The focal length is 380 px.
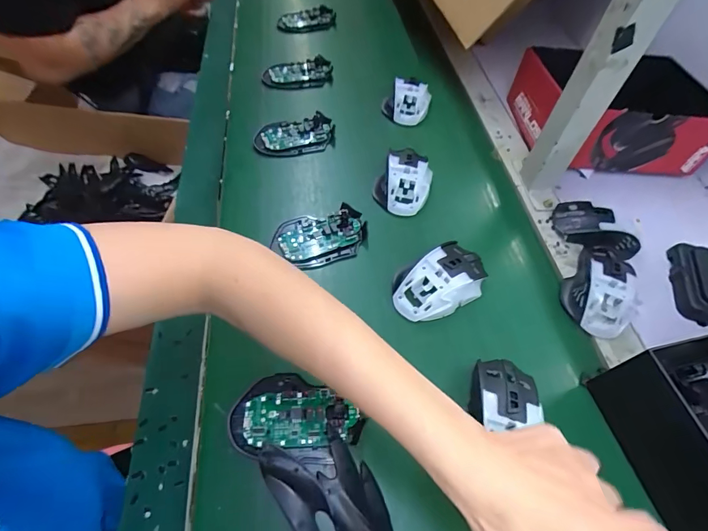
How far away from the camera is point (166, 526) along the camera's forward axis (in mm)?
293

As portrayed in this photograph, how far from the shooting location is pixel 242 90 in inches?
25.92

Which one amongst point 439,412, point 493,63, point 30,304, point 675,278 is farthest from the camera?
point 493,63

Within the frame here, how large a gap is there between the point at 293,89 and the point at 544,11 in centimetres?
49.1

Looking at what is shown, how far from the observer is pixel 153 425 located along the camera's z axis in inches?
13.13

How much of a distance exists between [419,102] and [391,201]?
0.21 metres

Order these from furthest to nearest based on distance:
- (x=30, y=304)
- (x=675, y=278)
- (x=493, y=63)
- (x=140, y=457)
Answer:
(x=493, y=63), (x=675, y=278), (x=140, y=457), (x=30, y=304)

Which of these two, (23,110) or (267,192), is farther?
(23,110)

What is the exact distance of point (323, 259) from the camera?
439 millimetres

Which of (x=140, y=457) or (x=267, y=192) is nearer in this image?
(x=140, y=457)

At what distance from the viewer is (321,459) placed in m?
0.32

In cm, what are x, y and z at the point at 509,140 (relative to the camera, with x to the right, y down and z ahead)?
(24.2, -19.5, 59.3)

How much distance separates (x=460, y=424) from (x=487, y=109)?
56.0 centimetres

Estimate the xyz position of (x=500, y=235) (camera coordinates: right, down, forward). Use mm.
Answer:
(360, -74, 932)

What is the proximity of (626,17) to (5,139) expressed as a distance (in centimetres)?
120.9

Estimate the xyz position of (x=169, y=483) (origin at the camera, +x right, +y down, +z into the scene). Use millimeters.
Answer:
(-150, 177, 309)

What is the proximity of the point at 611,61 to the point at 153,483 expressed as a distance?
565mm

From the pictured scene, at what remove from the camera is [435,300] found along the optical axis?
39.7 centimetres

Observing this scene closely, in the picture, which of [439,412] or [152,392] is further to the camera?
[152,392]

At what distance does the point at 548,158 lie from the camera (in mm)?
479

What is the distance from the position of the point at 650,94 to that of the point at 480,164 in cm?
36.2

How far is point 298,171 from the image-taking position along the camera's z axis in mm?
533

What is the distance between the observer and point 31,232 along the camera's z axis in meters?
0.20
